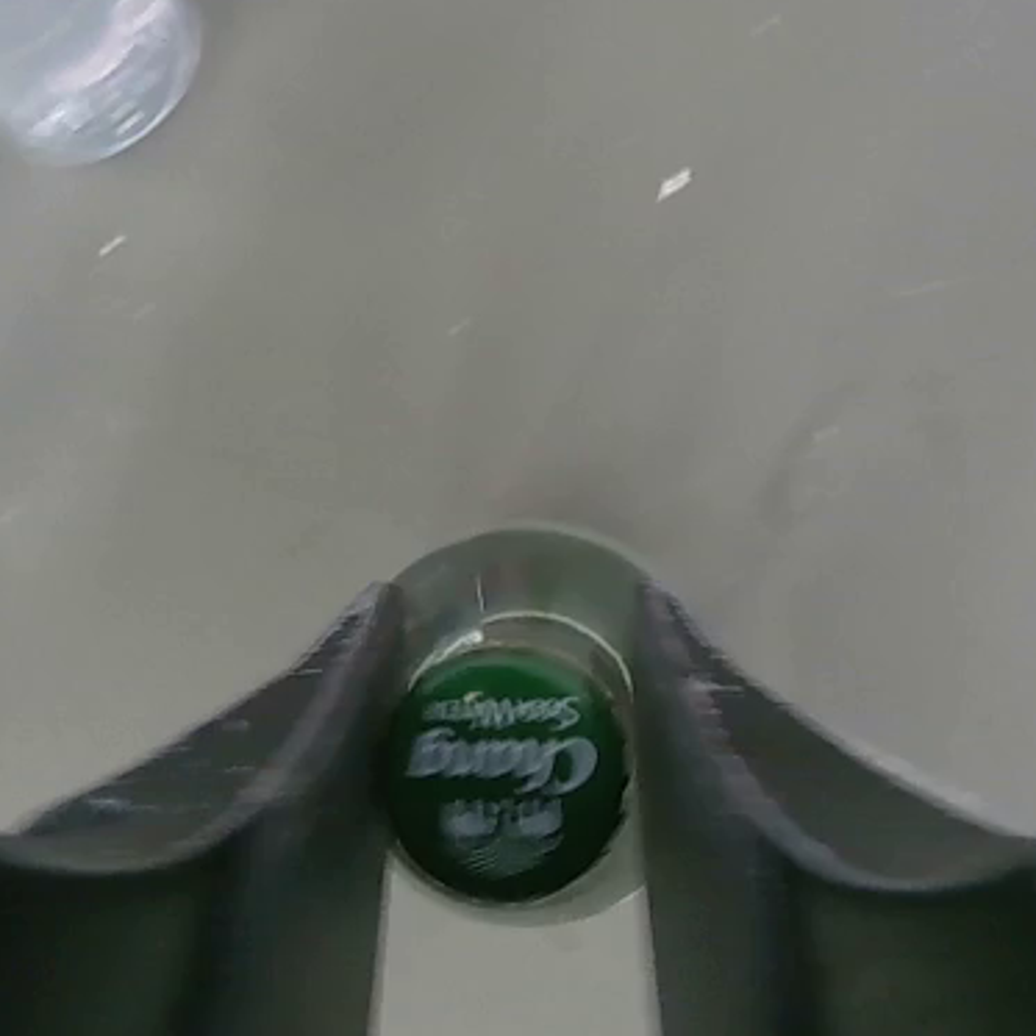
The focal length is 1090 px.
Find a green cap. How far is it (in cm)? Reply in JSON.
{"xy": [504, 773], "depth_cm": 11.4}
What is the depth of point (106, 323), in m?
0.298
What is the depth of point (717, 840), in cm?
7.8
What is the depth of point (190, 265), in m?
0.299
